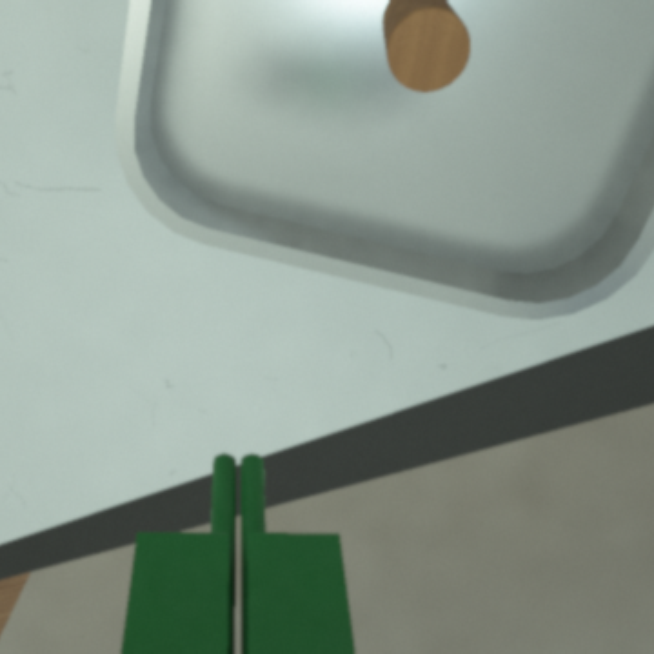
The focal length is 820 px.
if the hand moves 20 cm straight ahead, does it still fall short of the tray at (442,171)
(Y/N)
N

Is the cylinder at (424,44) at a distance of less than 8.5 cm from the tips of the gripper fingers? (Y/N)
N

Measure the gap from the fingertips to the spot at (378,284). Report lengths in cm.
approximately 15.4 cm

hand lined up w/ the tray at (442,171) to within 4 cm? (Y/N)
N

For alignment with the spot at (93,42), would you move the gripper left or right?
left

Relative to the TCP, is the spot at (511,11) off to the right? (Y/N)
Y

